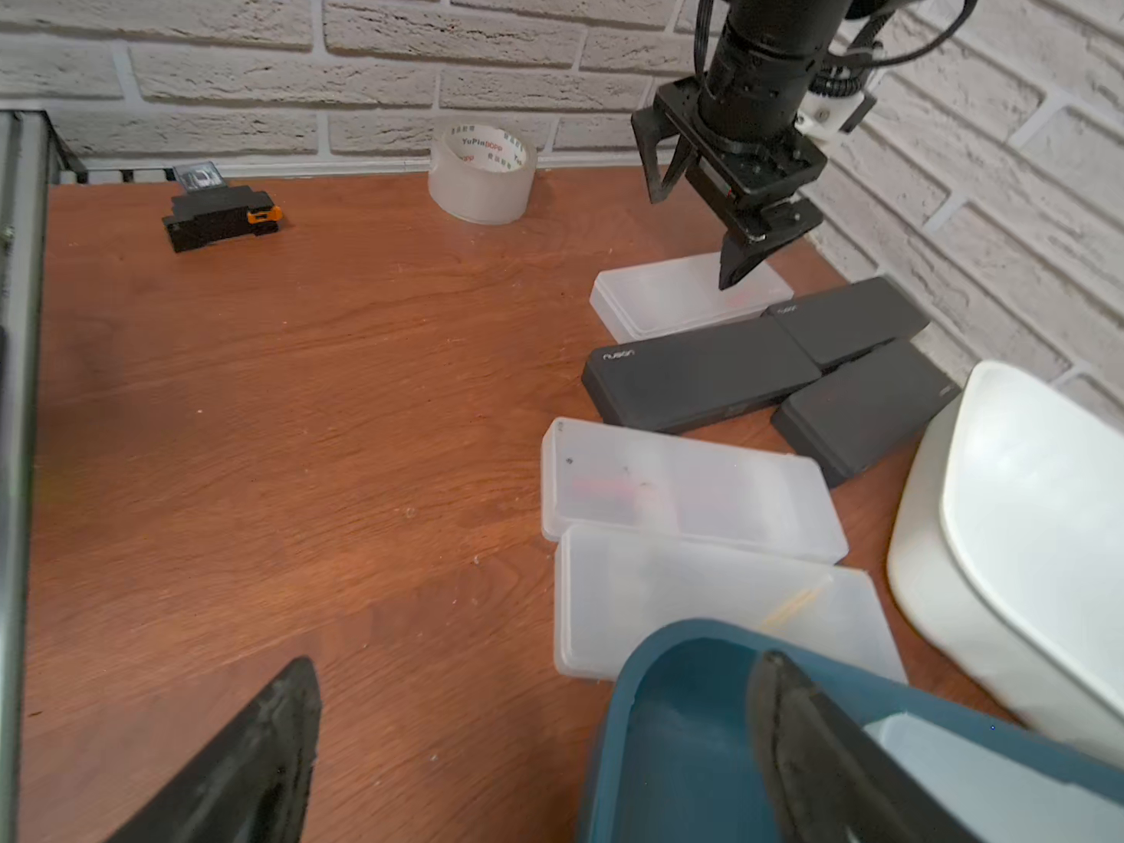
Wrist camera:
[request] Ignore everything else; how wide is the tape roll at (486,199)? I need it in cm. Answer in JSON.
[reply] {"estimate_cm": 9.1}
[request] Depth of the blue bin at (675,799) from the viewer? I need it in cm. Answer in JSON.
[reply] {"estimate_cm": 23.8}
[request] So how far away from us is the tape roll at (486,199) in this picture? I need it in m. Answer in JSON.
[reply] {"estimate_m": 0.459}
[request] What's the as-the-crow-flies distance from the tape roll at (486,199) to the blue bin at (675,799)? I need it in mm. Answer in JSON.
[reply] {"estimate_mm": 416}
